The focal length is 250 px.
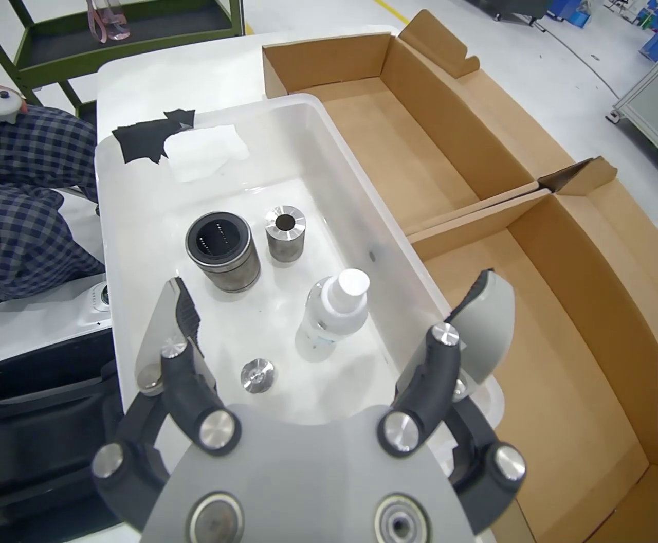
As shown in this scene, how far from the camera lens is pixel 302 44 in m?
0.33

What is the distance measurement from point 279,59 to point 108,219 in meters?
0.32

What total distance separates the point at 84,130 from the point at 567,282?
0.81 metres

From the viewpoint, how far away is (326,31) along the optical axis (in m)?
0.48

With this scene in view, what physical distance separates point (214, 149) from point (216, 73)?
0.876 feet

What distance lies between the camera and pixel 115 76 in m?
0.38

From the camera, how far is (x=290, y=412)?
0.21 meters

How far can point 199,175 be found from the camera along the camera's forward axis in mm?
255

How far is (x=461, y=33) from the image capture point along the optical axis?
2.02 metres

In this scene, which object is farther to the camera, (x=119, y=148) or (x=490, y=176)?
(x=490, y=176)

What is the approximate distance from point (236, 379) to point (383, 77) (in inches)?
19.69

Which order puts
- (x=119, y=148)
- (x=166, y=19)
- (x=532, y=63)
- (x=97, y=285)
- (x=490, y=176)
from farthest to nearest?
(x=532, y=63)
(x=166, y=19)
(x=97, y=285)
(x=490, y=176)
(x=119, y=148)

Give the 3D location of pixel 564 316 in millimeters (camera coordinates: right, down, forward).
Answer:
(290, 61, 262)

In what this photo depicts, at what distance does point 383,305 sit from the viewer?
0.23m

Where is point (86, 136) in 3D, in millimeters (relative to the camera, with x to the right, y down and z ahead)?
(-449, -252, 460)

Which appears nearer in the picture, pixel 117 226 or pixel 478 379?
pixel 478 379

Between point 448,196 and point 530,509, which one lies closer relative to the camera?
point 530,509

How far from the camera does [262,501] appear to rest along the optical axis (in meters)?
0.05

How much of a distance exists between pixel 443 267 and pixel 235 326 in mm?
233

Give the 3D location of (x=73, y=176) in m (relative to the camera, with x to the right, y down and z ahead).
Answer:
(-0.494, -0.179, 0.483)

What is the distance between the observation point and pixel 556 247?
0.26m

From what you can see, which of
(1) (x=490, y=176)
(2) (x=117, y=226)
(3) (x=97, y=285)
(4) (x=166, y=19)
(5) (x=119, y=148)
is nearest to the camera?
(2) (x=117, y=226)

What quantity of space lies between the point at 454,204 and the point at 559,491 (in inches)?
12.48
